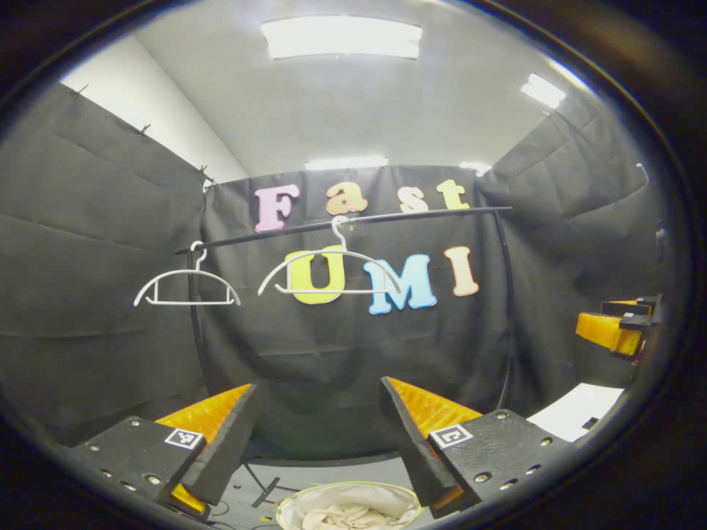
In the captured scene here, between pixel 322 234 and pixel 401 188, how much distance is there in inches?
22.27

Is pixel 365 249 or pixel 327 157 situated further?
pixel 327 157

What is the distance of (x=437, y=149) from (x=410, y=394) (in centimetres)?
309.4

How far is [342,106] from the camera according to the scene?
6.381 ft

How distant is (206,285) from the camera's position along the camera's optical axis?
3.678 ft

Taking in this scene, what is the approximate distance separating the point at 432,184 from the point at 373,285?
796 millimetres

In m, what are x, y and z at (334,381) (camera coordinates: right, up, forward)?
(-0.069, -0.620, 0.979)

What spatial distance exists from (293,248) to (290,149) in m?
2.101

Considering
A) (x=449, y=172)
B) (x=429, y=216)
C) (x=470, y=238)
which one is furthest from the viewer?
(x=449, y=172)

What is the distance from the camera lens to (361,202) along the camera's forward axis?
131.6cm

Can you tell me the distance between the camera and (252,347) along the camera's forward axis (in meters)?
1.054

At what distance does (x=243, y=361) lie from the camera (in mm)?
1029

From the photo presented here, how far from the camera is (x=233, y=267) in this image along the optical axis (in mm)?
1181

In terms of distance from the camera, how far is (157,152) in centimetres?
84.1

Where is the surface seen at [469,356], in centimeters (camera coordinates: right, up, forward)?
(56.9, -48.0, 94.7)

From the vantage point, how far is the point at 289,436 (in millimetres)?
878

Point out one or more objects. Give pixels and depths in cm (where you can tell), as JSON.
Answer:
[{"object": "round laundry hamper", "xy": [349, 508]}, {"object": "dark rail", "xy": [364, 219], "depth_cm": 56.8}]

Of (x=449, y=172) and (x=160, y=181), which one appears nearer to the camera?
(x=160, y=181)
